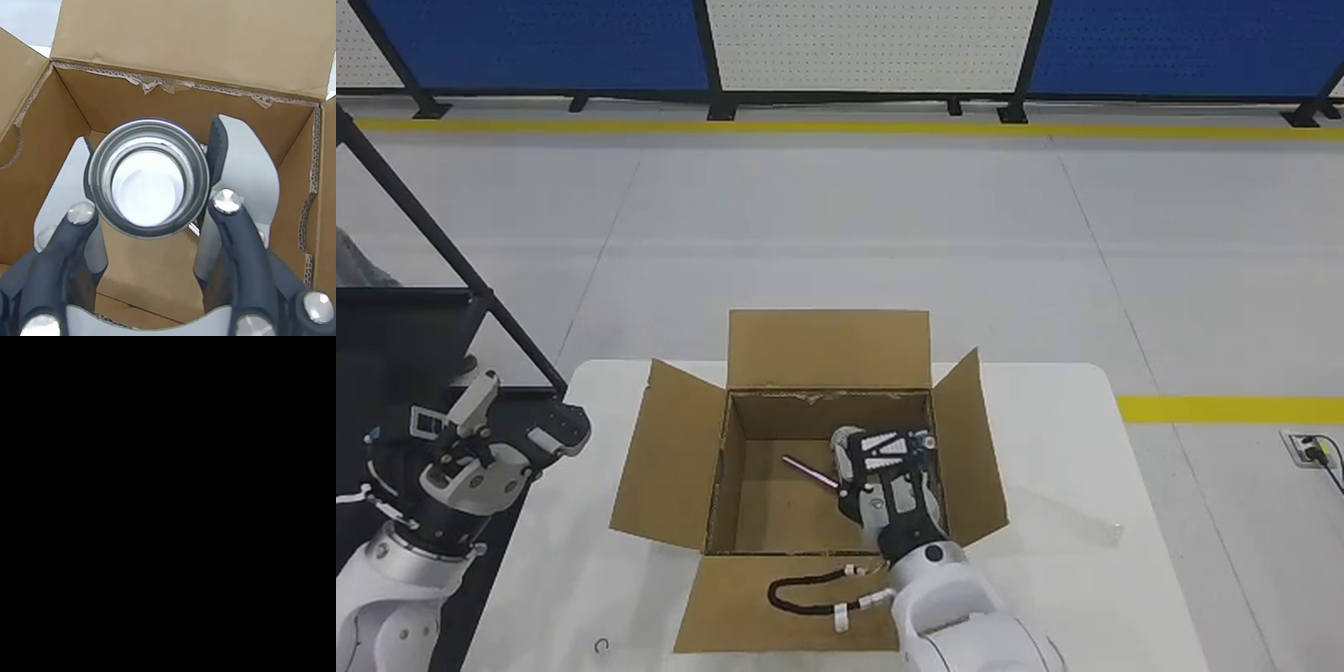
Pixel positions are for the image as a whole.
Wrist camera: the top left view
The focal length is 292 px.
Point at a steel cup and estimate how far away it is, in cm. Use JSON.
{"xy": [139, 194], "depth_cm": 9.0}
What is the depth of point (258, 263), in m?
0.07
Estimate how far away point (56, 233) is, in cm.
8.1
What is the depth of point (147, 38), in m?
0.32
